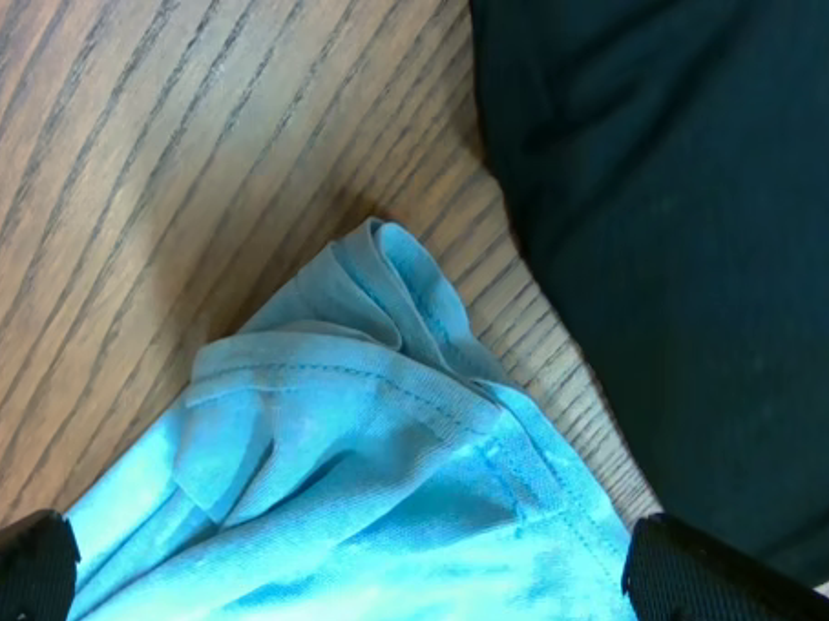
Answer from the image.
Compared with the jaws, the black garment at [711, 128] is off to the right.
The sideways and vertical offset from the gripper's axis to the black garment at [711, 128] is 10 centimeters to the right and 5 centimeters up.
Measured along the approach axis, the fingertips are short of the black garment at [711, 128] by 10 centimeters.
